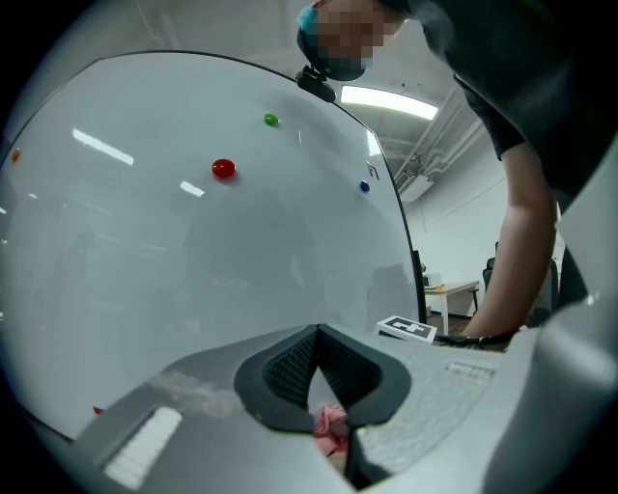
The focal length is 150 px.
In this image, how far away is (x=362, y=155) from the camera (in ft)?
1.31

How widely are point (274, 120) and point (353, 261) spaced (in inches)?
12.29

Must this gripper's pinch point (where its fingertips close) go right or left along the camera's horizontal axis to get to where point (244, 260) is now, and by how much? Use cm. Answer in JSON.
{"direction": "left", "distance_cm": 8.5}

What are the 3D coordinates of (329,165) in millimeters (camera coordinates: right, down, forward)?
(37, -179, 288)

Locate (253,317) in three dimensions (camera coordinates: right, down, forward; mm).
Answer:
(-65, 78, 147)

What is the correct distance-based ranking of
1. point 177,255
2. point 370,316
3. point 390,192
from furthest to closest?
1. point 390,192
2. point 370,316
3. point 177,255

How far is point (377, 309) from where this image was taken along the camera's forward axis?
0.26 m

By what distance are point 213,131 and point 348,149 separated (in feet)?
1.10

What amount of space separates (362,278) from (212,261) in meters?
0.24

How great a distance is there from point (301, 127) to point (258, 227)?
0.880ft

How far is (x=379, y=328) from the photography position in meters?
0.17

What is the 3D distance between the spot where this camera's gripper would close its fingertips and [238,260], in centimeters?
10.8

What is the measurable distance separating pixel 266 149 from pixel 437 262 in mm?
4108

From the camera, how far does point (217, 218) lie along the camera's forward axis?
0.15 meters

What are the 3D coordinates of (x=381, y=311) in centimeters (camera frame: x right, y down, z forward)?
(14.4, 13.1, 27.1)

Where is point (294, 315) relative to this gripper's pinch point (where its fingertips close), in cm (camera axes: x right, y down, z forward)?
(-3.0, 3.1, 6.4)

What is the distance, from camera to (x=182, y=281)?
11.6 centimetres

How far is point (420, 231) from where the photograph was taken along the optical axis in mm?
3369

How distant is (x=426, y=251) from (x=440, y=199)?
4.416 feet

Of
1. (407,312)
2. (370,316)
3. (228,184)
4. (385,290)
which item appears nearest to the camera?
(228,184)

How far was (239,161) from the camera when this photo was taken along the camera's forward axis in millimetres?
178

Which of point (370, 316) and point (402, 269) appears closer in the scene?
point (370, 316)

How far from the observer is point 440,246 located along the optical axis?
2.80 meters

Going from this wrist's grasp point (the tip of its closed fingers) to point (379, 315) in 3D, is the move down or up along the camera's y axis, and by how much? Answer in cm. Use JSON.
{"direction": "down", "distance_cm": 8.2}

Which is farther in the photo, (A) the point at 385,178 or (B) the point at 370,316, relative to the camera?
(A) the point at 385,178

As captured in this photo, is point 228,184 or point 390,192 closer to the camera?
point 228,184

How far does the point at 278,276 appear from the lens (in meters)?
0.17
